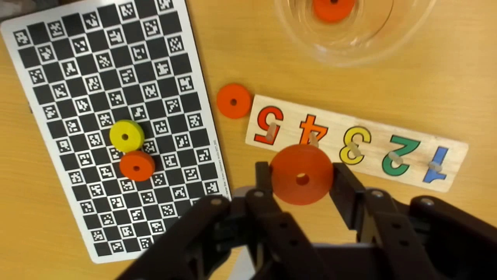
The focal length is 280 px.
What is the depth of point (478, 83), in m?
0.268
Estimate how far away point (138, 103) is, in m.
0.309
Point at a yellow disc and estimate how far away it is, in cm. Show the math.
Position in the image: (126, 135)
Opposite edges: (110, 139), (143, 131)
Apparent size = √((143 - 110)² + (139 - 131)²) = 34 px
Physical size ≈ 3.8 cm
Depth = focal length × physical size / apparent size = 280 × 3.8 / 34 = 31.3 cm
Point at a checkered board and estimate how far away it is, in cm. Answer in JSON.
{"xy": [104, 55], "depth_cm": 29.8}
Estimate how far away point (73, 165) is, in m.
0.335
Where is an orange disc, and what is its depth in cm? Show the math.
Position in the image: (301, 163)
Opposite edges: (299, 144), (305, 204)
Apparent size = √((305 - 299)² + (204 - 144)²) = 60 px
Physical size ≈ 3.5 cm
Depth = focal length × physical size / apparent size = 280 × 3.5 / 60 = 16.3 cm
